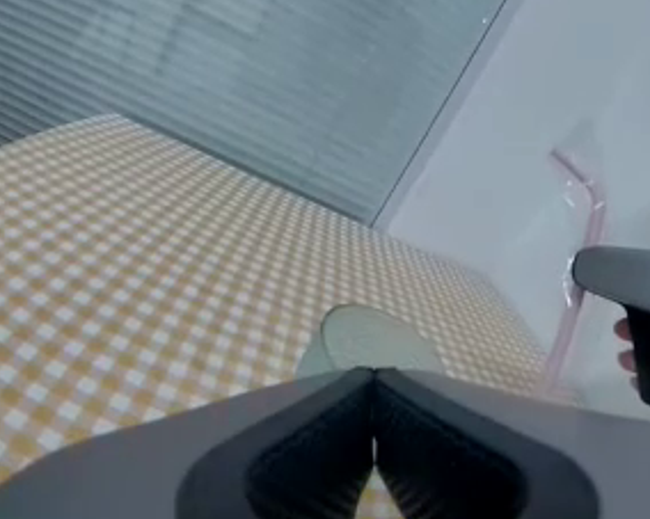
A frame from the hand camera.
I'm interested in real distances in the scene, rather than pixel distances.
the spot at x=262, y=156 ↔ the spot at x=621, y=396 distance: 67.3cm
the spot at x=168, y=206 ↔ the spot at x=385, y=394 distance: 34.9cm
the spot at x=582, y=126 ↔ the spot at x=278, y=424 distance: 75.7cm
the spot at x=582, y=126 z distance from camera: 54.2cm
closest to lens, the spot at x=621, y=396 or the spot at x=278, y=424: The spot at x=278, y=424
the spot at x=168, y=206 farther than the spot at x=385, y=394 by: 27.3cm
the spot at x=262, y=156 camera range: 58.0cm
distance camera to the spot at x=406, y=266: 56.1cm
